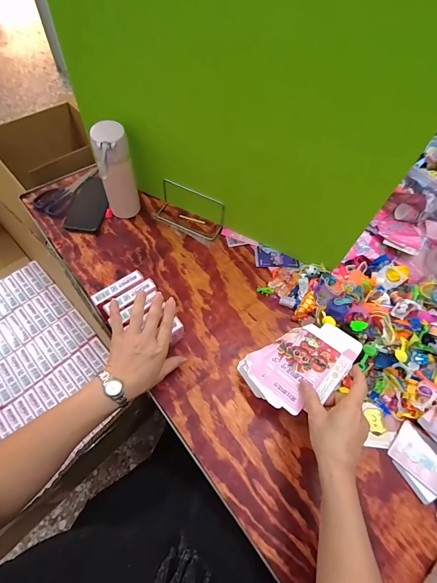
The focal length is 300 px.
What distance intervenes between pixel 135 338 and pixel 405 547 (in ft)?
1.530

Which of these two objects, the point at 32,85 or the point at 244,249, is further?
the point at 32,85

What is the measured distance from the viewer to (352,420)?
40.0cm

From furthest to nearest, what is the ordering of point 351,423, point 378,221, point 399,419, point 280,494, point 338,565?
point 378,221, point 399,419, point 280,494, point 351,423, point 338,565

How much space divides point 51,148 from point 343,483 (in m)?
1.243

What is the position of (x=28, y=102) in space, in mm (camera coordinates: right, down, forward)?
(-1218, -1211, 1861)

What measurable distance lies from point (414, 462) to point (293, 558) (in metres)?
0.225

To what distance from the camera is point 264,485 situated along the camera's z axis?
45.3 cm

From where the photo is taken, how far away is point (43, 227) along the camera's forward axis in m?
0.644

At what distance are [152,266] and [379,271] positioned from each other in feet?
1.490

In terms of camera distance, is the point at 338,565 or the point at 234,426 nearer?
the point at 338,565

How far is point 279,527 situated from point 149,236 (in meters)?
0.555

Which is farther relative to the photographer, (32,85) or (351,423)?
(32,85)

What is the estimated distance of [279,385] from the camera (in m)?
0.474

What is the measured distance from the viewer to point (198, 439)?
18.62 inches

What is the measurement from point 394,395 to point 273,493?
25.4cm

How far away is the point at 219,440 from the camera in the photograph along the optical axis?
0.476m

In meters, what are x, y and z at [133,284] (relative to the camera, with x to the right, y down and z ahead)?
(-0.149, -0.012, 0.527)

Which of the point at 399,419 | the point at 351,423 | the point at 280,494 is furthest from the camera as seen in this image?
the point at 399,419

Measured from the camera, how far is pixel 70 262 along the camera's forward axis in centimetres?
61.5

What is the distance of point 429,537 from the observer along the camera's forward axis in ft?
1.442

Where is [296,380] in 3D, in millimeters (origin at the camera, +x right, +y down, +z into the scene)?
(119, 137, 475)

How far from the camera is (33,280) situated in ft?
2.376
